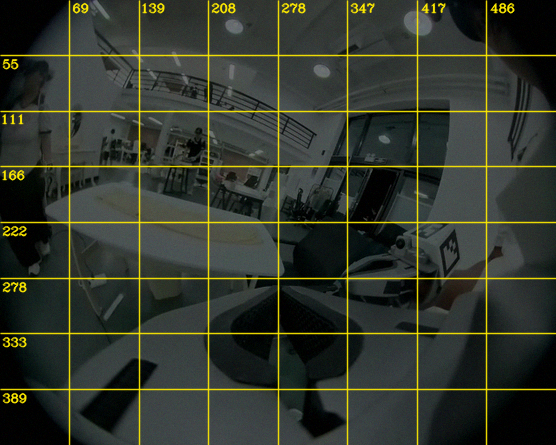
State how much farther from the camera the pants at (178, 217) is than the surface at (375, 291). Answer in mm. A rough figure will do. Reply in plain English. Around 430 millimetres, I think.
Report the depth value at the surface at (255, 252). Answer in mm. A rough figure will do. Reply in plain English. It's 586 millimetres away.
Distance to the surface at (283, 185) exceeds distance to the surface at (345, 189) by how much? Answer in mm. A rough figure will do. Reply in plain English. Approximately 1999 millimetres.
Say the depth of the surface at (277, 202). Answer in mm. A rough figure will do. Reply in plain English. Estimated at 5717 millimetres.
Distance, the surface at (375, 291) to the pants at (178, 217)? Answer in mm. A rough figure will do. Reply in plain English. approx 765 millimetres
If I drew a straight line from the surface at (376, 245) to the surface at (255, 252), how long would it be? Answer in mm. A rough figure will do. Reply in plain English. Just about 806 millimetres.
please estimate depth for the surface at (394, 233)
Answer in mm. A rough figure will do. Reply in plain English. The depth is 765 millimetres.
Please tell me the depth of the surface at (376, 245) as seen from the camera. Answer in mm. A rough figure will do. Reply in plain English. 781 millimetres, roughly.
